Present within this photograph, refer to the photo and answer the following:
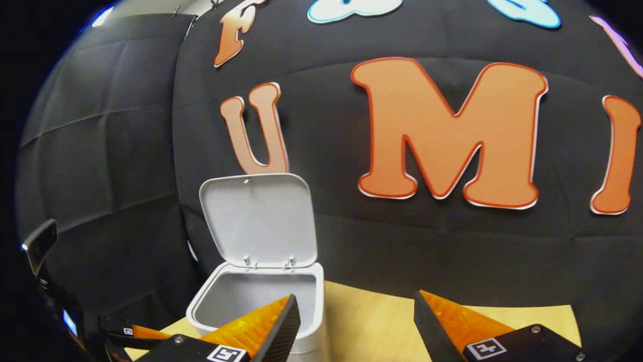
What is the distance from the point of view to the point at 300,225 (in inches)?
16.21

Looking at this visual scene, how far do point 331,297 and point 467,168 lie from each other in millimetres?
588

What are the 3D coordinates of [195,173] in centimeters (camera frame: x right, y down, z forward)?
(-53.8, -4.8, 88.1)

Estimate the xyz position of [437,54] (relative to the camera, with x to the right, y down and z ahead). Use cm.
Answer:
(21.9, -29.6, 35.5)

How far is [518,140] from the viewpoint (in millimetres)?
316

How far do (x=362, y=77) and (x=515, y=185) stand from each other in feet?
1.36

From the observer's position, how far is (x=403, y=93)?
42.0 cm

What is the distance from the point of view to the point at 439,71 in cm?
36.6

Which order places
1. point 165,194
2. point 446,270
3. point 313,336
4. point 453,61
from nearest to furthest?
point 313,336, point 453,61, point 446,270, point 165,194

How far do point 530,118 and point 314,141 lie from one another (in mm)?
497

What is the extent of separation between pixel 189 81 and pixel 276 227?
872 mm

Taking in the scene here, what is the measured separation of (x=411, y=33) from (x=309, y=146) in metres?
0.40

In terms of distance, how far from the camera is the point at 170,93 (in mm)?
842

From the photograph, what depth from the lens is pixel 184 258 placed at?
32.52 inches

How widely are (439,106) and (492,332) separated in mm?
440

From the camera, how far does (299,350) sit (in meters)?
0.24

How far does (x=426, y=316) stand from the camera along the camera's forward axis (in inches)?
4.01

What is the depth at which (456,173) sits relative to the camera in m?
0.41

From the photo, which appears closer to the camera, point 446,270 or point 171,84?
point 446,270

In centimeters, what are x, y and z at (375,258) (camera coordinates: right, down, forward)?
(14.4, 23.9, 58.2)

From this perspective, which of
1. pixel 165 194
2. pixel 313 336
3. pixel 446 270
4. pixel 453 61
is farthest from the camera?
pixel 165 194

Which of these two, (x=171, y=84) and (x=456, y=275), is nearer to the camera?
(x=456, y=275)
